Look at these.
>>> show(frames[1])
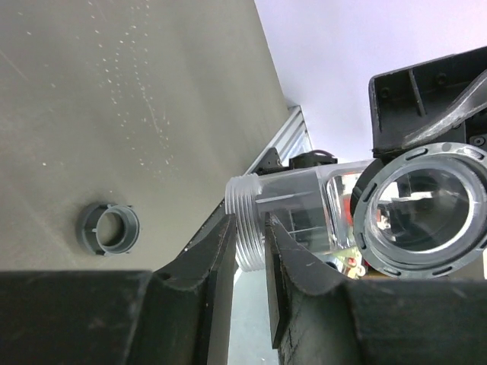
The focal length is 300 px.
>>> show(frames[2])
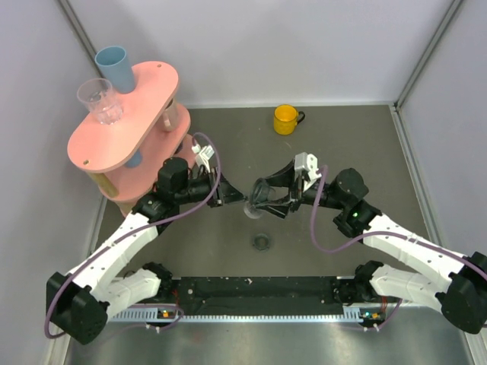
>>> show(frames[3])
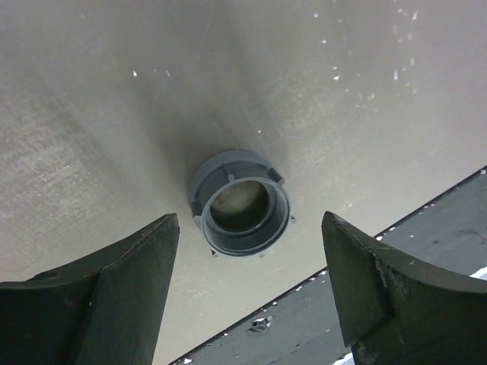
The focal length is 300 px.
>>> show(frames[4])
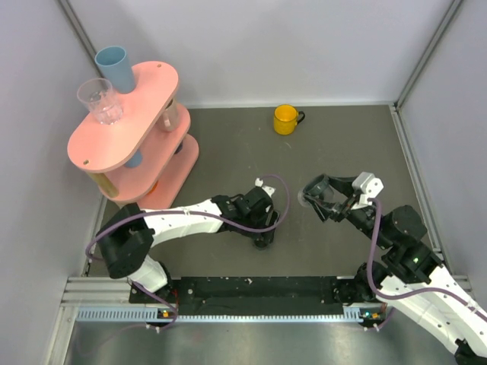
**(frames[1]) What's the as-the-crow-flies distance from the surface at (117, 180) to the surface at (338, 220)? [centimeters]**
Approximately 27.7 cm.

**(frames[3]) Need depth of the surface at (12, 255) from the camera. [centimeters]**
16.7 cm or so.

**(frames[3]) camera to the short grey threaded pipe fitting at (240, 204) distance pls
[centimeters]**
Around 19.3 cm.

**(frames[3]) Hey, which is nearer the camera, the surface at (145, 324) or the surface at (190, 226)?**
I'd say the surface at (145, 324).

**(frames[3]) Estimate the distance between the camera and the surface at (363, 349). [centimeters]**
It's about 9.5 cm away.

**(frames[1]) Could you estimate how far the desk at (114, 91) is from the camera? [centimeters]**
About 34.5 cm.

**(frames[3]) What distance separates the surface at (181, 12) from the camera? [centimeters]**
Around 14.0 cm.

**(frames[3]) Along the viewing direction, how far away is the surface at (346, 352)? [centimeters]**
It's about 28.8 cm away.

